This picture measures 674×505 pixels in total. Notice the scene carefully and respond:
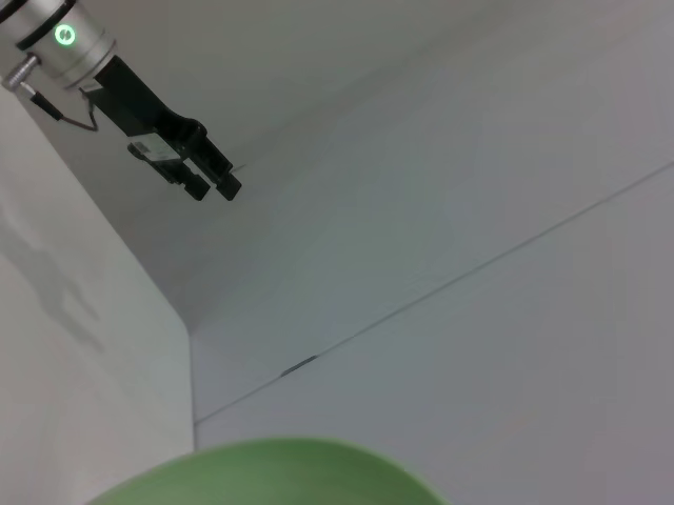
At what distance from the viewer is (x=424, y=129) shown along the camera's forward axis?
1.001m

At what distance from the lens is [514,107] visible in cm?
94.5

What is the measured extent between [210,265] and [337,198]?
0.210m

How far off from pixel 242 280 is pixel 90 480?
16.76 inches

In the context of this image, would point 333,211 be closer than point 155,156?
No

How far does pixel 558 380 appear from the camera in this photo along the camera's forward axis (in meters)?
0.552

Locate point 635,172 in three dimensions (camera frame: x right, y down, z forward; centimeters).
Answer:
(32.7, -9.2, 72.2)

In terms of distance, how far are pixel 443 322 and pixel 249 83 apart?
73.4 centimetres

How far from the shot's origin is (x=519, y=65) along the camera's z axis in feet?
3.443

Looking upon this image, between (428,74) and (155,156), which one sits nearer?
(155,156)

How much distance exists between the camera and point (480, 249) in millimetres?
720

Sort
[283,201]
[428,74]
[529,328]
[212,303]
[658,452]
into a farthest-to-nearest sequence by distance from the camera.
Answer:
[428,74] > [283,201] > [212,303] > [529,328] > [658,452]

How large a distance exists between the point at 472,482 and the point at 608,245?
0.283 m

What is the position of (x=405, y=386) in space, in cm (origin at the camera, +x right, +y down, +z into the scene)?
(5.9, 12.7, 61.0)

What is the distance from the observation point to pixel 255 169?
1.129m

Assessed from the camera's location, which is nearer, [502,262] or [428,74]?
[502,262]

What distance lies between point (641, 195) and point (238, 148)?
2.535 ft

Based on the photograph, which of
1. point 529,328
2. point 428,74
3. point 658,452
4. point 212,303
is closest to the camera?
point 658,452

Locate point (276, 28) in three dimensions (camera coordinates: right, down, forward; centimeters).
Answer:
(-12.5, -41.5, 118.1)

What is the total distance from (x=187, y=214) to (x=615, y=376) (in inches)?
30.01

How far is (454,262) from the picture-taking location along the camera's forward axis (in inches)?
28.44

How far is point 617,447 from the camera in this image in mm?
490

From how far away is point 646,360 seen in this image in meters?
0.528
